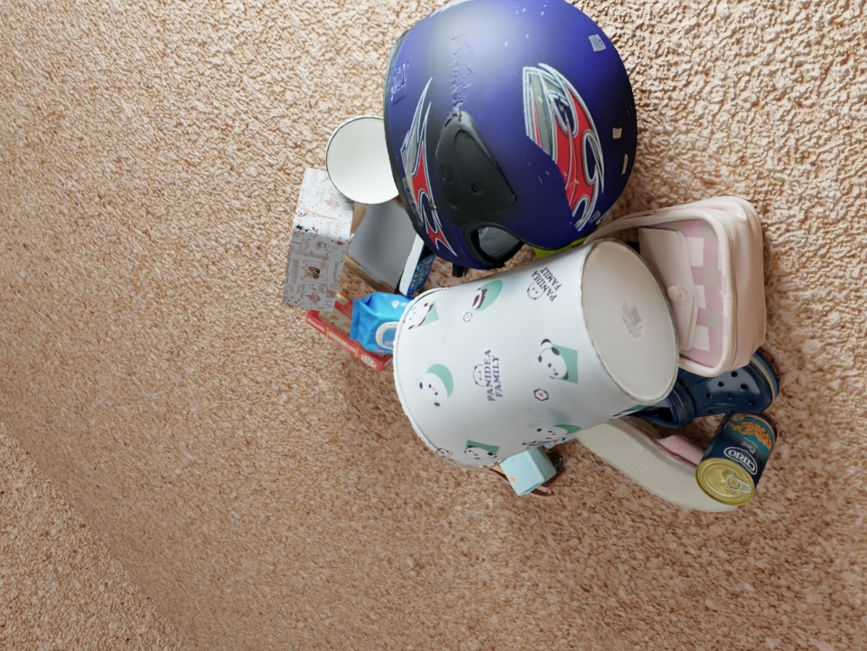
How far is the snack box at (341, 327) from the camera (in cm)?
133.1
